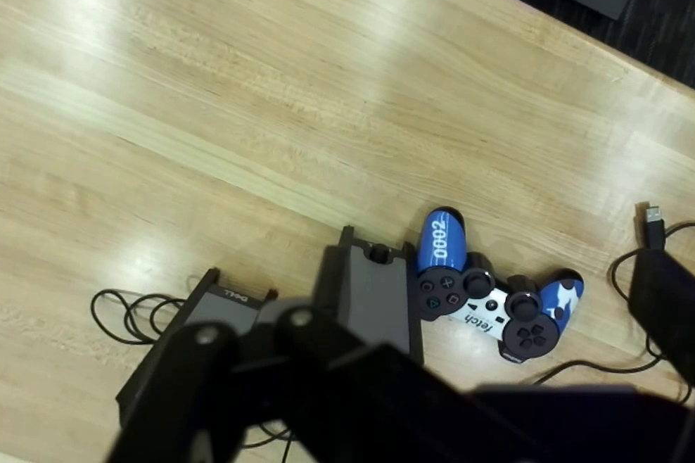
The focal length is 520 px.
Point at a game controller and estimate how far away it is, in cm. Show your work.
Position in the image: (517, 312)
Edges: (418, 253), (564, 328)
Size in the image = sqrt((564 - 418)^2 + (328 - 253)^2) = 164 px
Real size ≈ 14.0 cm
Distance from the camera = focal length * real size / size in the image = 520 * 14.0 / 164 = 44.4 cm
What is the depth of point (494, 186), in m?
0.453
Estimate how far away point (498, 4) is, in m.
0.414
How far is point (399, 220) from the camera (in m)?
0.459
